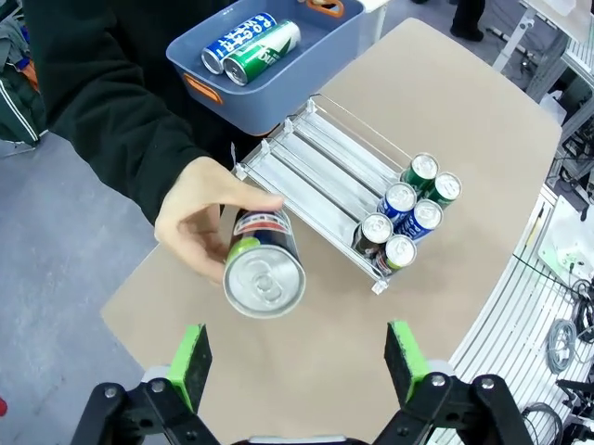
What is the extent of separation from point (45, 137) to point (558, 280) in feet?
9.14

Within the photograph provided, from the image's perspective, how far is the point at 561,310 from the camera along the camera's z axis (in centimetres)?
73.0

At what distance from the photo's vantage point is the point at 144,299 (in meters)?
0.61

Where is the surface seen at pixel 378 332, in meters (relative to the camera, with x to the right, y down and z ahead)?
(0.150, 0.204, 0.598)

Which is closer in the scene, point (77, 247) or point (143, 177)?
point (143, 177)

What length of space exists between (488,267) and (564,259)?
375mm

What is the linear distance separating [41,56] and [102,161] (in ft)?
0.62

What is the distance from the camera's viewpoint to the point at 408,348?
119 mm

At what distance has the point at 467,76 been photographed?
0.80 m

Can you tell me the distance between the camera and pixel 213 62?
46.0 centimetres

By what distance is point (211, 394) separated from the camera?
558mm

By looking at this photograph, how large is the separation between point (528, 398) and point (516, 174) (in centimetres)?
59.9

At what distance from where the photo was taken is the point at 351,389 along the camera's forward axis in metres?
0.56

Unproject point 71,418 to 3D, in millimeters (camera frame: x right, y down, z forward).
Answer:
(-1188, 1012, 1232)

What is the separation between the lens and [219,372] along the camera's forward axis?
1.877ft

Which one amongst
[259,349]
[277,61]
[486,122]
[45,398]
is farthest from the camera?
[45,398]

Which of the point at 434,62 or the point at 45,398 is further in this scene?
the point at 45,398

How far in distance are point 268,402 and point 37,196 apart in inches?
77.48

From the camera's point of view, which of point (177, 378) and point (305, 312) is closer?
point (177, 378)

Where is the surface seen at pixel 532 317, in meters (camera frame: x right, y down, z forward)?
(0.634, 0.252, 0.726)

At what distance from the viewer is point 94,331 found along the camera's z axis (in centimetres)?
139.9

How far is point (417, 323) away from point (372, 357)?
0.11 meters

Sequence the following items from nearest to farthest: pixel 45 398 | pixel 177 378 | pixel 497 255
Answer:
pixel 177 378
pixel 497 255
pixel 45 398
